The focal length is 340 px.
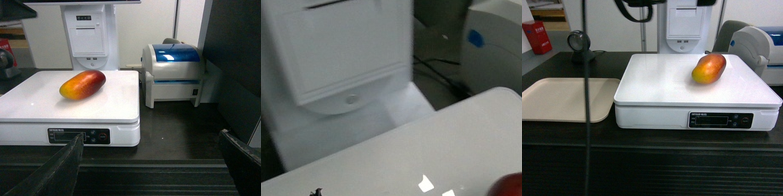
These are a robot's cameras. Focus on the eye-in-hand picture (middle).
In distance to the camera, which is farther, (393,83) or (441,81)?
(441,81)

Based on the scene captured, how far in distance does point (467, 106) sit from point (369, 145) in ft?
0.401

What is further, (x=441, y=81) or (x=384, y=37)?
(x=441, y=81)

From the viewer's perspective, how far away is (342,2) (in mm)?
299

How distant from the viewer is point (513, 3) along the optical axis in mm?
404

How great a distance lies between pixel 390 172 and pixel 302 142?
0.391 ft

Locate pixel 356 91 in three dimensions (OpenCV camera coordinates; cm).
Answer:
(-3.9, -0.7, 39.6)

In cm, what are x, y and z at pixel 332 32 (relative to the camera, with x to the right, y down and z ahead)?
(-5.0, -5.7, 31.1)

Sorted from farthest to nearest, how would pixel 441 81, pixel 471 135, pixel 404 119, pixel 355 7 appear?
pixel 441 81
pixel 404 119
pixel 471 135
pixel 355 7

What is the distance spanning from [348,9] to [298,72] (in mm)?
72

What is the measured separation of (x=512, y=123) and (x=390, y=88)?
15.5 cm

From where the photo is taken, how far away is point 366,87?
1.312ft

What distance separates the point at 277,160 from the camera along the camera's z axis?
1.470ft

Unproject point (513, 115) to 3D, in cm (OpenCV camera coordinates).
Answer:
(13.9, 2.0, 37.4)

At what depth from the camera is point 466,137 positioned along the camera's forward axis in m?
0.357

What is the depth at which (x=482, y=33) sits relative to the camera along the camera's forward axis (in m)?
0.446

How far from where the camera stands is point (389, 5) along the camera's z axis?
0.321 meters

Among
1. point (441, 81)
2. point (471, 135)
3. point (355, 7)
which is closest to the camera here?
point (355, 7)

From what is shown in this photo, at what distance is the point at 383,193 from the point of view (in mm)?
313

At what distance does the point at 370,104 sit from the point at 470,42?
0.165 m

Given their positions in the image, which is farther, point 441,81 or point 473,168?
point 441,81

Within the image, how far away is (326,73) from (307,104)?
0.184 feet

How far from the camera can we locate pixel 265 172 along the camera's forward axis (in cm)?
43.5
